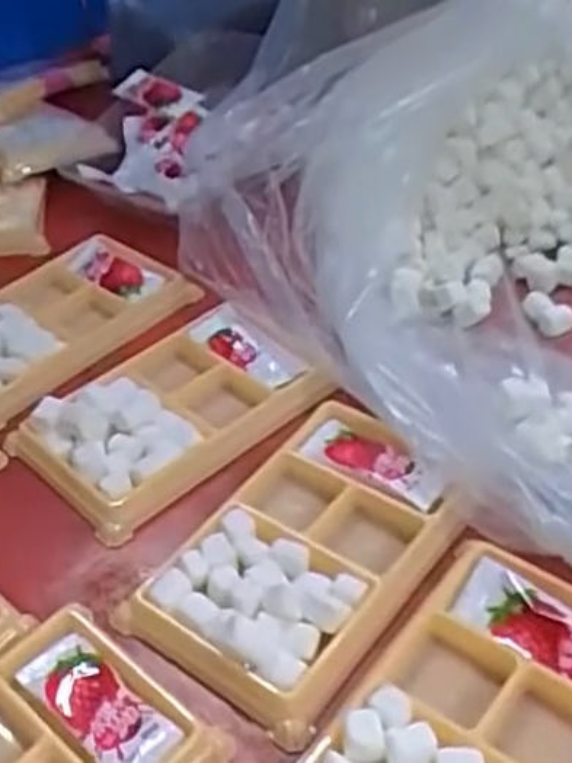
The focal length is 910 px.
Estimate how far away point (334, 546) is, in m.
0.329
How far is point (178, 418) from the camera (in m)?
0.393
